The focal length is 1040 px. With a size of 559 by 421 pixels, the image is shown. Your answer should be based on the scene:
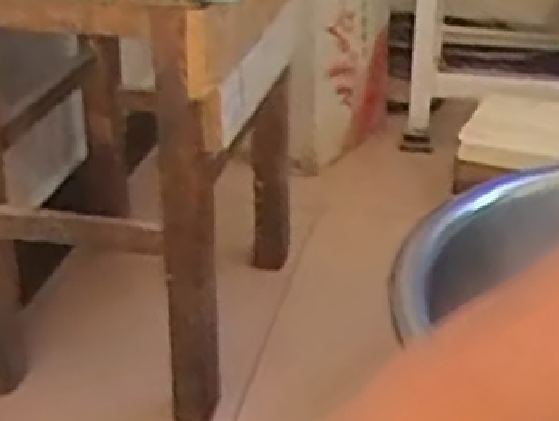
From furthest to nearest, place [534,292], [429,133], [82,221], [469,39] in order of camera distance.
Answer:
[469,39], [429,133], [82,221], [534,292]

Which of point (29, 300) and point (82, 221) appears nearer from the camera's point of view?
point (82, 221)

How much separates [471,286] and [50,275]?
0.394 m

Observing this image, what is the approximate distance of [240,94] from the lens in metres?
0.887

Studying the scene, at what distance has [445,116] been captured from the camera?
145.6cm

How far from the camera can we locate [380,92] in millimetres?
1507

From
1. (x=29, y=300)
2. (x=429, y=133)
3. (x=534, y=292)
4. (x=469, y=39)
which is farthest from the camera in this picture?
(x=469, y=39)

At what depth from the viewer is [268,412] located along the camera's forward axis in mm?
935

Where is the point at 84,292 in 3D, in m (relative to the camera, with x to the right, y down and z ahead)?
(-0.187, 0.079, 1.008)

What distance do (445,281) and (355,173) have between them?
0.466 meters

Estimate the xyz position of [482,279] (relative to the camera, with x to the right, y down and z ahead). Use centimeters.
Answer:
(18.8, 6.4, 96.2)

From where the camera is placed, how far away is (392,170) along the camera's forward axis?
4.620ft

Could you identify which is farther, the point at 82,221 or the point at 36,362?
the point at 36,362

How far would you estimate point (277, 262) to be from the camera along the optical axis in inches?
47.84

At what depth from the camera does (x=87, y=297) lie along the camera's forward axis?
1.011 m

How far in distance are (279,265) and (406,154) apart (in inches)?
11.82

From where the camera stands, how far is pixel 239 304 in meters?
1.181

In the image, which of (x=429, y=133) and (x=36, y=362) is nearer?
(x=36, y=362)

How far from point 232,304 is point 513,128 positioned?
406 millimetres

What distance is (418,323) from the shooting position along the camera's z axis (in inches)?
35.73

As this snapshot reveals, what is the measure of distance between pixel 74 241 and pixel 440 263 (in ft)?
1.068

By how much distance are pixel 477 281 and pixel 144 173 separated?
52.1 cm

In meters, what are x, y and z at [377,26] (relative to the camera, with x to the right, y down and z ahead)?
(0.135, -0.253, 1.421)
